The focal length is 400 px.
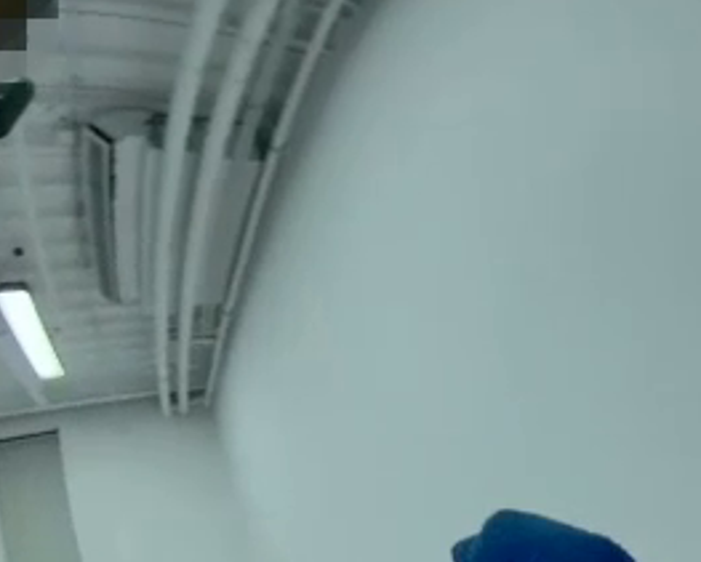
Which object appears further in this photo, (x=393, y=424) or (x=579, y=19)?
(x=393, y=424)

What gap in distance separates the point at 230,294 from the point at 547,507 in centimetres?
231.6

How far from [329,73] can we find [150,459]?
3.684m

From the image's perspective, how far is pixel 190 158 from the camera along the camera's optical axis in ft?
6.254

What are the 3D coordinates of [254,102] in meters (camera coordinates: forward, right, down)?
(1.743, -0.412, -0.722)

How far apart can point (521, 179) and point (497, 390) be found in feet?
1.308

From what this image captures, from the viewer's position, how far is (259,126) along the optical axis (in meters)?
1.929

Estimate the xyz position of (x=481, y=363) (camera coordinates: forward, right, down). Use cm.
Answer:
(75.4, 25.0, 15.8)

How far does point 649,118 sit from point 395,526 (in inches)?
45.74

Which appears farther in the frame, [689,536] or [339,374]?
[339,374]

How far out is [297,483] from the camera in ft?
5.867

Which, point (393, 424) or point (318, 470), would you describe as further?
point (318, 470)

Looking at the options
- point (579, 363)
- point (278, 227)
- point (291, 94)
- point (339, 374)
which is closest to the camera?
point (579, 363)

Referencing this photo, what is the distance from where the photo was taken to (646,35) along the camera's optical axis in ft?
1.582

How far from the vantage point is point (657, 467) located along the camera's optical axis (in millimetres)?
402

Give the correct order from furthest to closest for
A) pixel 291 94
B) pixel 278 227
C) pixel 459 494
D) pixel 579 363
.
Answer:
pixel 278 227 > pixel 291 94 > pixel 459 494 > pixel 579 363

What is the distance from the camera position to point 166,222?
80.98 inches

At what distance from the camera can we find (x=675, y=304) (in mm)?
413

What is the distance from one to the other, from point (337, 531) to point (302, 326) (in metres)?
0.815

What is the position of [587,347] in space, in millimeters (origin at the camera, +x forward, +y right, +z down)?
(535, 356, 90)

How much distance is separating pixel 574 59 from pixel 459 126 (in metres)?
0.295

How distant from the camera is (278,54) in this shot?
62.49 inches

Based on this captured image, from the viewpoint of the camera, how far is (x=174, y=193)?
192.0cm
